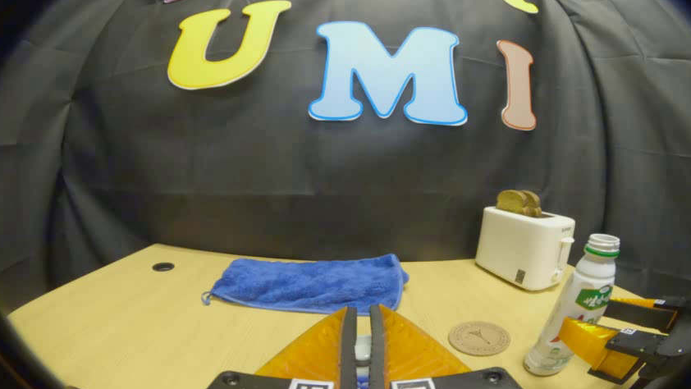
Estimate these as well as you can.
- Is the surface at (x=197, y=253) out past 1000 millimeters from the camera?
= no
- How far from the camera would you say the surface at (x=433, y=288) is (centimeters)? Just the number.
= 52.7
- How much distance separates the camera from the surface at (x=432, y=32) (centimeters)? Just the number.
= 62.0
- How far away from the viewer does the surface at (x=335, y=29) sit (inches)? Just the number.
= 24.4
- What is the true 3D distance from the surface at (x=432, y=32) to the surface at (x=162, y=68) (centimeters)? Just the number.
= 81.0
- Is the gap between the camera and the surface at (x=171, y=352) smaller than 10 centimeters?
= no
